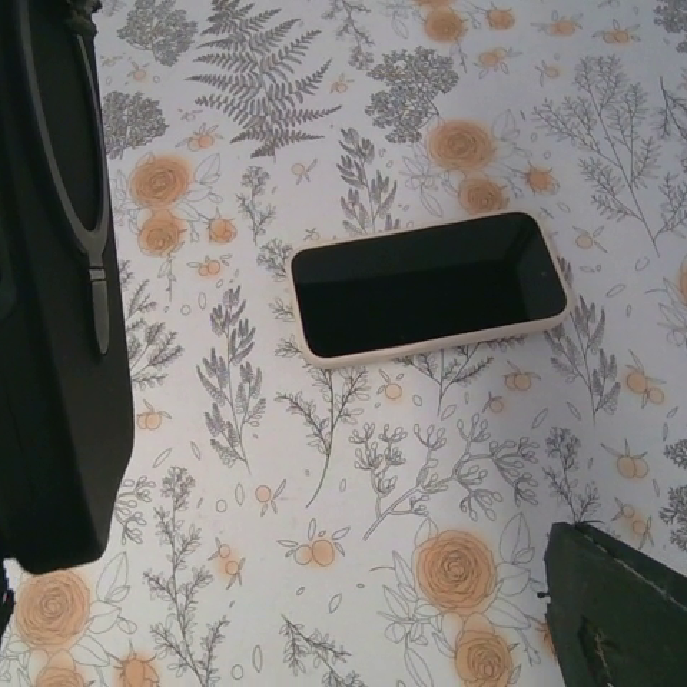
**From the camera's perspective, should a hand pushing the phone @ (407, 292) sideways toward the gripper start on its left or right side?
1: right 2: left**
1: right

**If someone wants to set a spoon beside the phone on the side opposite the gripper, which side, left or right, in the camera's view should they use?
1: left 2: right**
2: right

